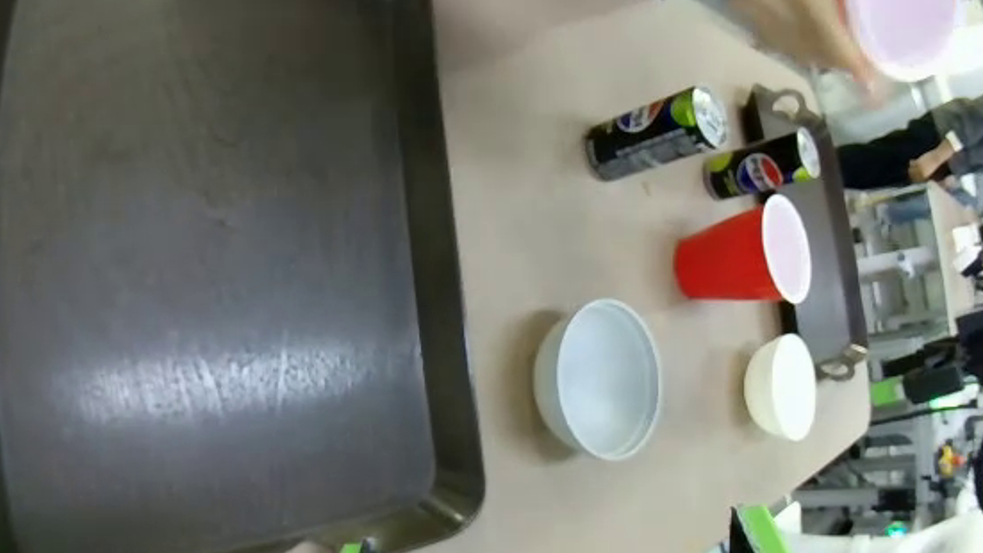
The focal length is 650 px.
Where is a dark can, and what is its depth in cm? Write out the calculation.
Pixel: (680, 125)
Edge pixels: (647, 106), (665, 162)
Span in the image = sqrt((665 - 647)**2 + (162 - 106)**2) = 59 px
True span ~ 4.6 cm
Depth = focal length * true span / span in the image = 650 * 4.6 / 59 = 50.7 cm
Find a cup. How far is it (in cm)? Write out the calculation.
Pixel: (751, 255)
Edge pixels: (743, 213), (743, 298)
Span in the image = 298 - 213 = 85 px
True span ~ 7.6 cm
Depth = focal length * true span / span in the image = 650 * 7.6 / 85 = 58.1 cm
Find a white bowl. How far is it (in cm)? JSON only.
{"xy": [598, 389], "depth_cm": 48.8}
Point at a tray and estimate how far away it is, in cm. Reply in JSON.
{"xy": [213, 366], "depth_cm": 30.3}
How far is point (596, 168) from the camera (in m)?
0.538
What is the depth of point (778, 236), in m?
0.544
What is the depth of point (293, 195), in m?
0.349
